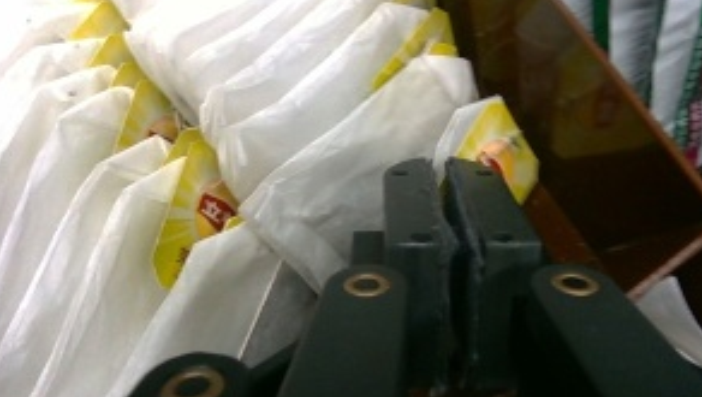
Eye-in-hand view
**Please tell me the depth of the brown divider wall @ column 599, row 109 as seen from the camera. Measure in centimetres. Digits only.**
9.3

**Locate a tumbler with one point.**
No tumbler visible.

